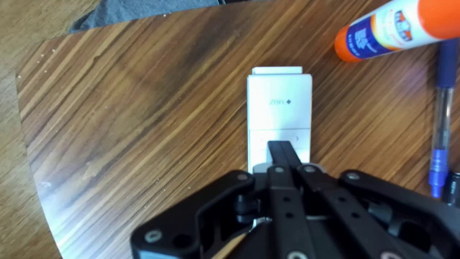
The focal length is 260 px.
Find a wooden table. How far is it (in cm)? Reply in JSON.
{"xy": [143, 108], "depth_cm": 18.8}
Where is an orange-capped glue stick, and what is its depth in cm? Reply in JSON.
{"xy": [392, 29], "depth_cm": 13.0}
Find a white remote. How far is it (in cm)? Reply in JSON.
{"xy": [279, 102], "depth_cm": 17.5}
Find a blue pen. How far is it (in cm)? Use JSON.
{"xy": [442, 122], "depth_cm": 19.7}
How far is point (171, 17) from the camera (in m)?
0.181
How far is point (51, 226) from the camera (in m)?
0.195
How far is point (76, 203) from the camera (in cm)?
19.4
